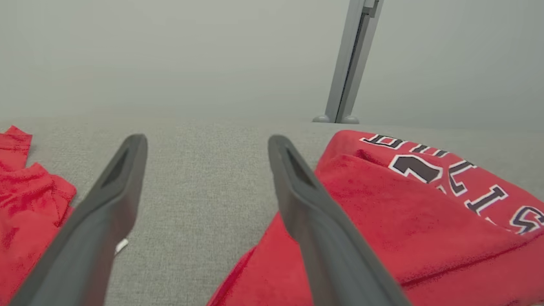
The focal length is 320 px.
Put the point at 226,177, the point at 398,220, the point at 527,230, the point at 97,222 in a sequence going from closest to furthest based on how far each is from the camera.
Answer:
1. the point at 97,222
2. the point at 398,220
3. the point at 527,230
4. the point at 226,177

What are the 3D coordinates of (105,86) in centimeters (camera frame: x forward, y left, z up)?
(67.1, 37.9, 15.1)

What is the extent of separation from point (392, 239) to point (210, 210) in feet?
0.458

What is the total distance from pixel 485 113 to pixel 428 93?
0.156m

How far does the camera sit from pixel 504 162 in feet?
1.382

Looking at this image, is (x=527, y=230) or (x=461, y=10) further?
(x=461, y=10)

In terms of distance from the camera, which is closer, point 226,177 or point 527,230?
point 527,230

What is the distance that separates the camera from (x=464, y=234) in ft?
0.776

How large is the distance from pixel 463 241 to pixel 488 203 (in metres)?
0.081

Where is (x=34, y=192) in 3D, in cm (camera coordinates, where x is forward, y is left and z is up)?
(24.5, 20.1, -3.5)

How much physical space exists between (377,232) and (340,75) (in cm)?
56.1

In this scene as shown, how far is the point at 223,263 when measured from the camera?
9.37 inches

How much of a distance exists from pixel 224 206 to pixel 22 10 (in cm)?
64.4

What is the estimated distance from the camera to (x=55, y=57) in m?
0.620

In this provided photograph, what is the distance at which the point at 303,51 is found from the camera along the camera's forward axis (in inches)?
27.32

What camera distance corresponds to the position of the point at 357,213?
9.30 inches

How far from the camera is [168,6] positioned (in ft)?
1.974

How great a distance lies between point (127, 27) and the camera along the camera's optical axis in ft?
2.006

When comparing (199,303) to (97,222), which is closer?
(97,222)

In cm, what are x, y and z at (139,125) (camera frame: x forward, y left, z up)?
(40.7, 17.8, 3.6)

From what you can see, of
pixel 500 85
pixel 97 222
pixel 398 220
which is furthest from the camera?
pixel 500 85

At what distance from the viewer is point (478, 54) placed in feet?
2.455

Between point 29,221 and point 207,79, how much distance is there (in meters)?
0.531
